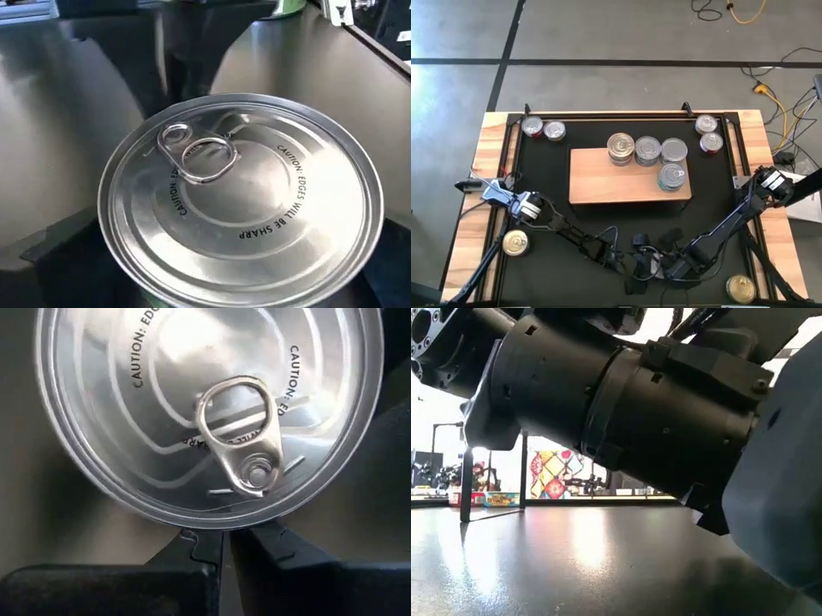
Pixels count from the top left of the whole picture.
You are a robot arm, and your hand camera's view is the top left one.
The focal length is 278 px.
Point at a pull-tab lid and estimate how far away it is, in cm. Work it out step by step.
Position in the image: (239, 201)
Opposite edges: (98, 200), (382, 200)
Size in pixels = 382 − 98 = 284 px
True size ≈ 7.9 cm
Depth = focal length × true size ÷ size in pixels = 278 × 7.9 ÷ 284 = 7.7 cm
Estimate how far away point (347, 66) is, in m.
0.213
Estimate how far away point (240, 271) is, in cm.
6.9
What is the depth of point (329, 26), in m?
0.275
